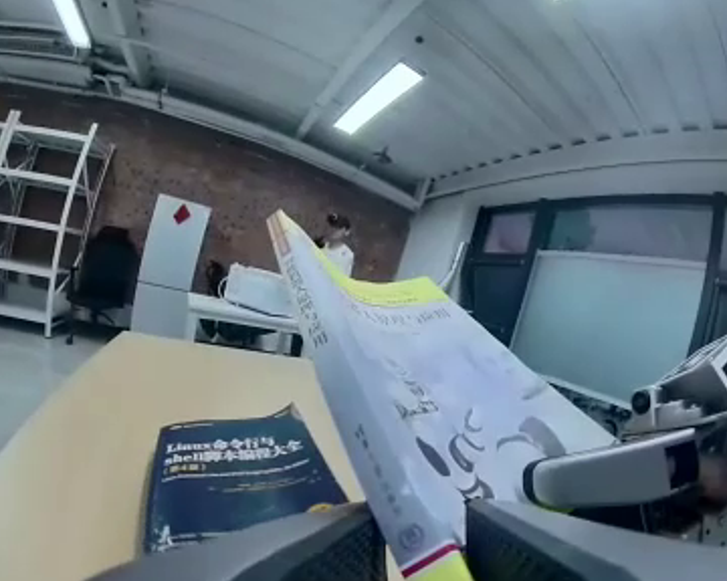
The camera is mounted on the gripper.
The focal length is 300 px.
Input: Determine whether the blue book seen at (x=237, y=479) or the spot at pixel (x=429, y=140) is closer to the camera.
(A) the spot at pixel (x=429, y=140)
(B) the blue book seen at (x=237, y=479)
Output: B
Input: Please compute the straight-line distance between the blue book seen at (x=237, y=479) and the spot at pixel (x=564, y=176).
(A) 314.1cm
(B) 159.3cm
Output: A
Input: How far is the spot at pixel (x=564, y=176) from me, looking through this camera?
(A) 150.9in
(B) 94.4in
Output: B
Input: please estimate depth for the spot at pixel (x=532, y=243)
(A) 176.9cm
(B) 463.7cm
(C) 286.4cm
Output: C
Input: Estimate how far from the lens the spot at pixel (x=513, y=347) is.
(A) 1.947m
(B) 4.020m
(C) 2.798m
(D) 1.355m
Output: C
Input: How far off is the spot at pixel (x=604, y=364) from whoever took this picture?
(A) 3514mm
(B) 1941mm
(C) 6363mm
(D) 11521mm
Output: B
